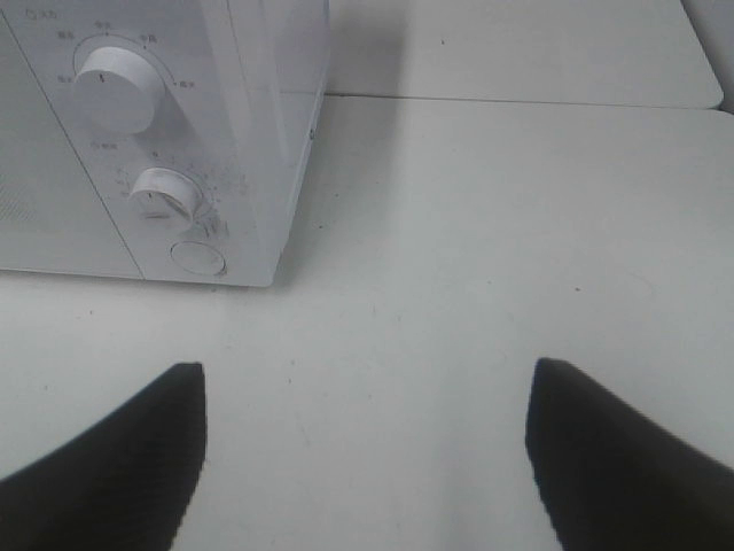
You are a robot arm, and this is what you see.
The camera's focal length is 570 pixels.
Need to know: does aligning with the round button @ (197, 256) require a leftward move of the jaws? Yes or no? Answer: yes
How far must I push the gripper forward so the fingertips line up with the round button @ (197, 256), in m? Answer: Around 0.259 m to go.
